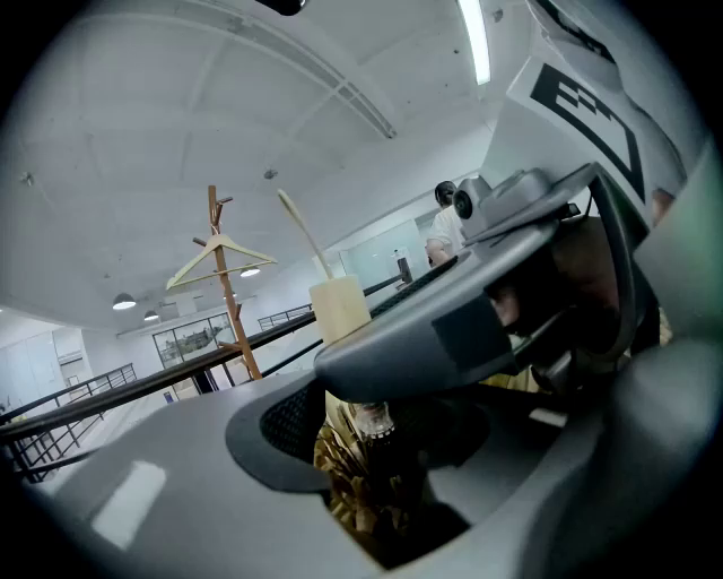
Is the spot at pixel <287, 221> farther from the camera than the spot at pixel <364, 392>, or is it the other way around?
The spot at pixel <287, 221>
Is the spot at pixel <365, 209> farther from the camera than the spot at pixel <403, 379>, or is it the other way around?
The spot at pixel <365, 209>
Is the spot at pixel <386, 389> farther from the camera than the spot at pixel <349, 143>, or is it the other way around?
The spot at pixel <349, 143>
Tell me the distance from the viewpoint to the spot at pixel <375, 210>. Report lengths in m.
3.00 m
